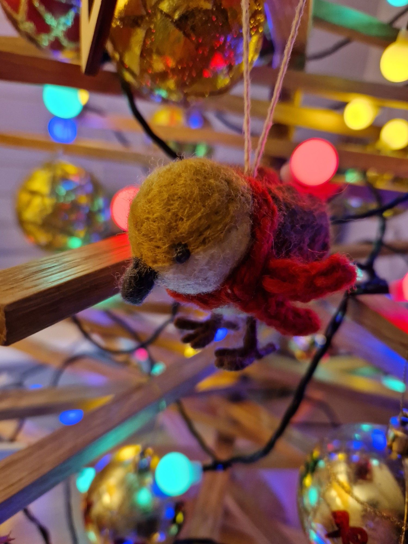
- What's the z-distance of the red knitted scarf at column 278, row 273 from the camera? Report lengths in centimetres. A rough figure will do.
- The depth is 14 centimetres.
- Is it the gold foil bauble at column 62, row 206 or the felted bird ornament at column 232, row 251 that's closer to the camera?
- Going with the felted bird ornament.
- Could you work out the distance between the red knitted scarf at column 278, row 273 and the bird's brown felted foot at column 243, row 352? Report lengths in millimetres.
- They're about 44 millimetres apart.
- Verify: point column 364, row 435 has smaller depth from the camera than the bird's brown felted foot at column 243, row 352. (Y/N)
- N
